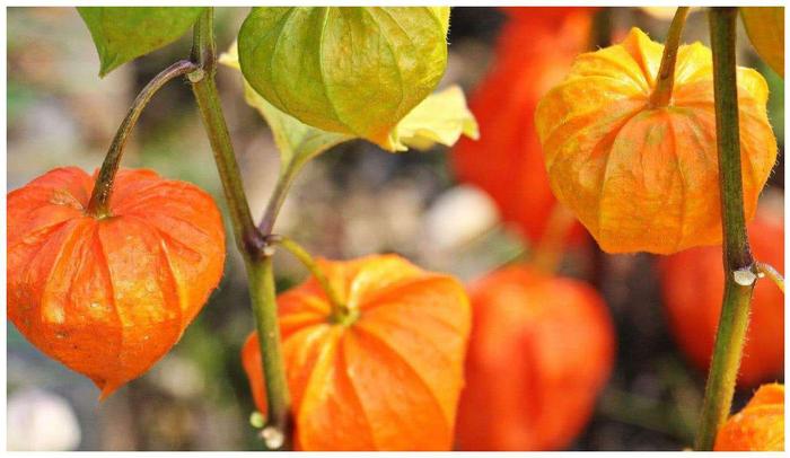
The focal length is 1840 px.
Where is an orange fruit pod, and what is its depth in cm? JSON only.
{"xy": [648, 146], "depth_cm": 36.6}
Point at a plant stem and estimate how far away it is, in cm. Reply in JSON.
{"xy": [731, 234], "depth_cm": 36.5}
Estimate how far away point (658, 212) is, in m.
0.36
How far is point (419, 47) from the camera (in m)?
0.35
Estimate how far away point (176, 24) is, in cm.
32.2
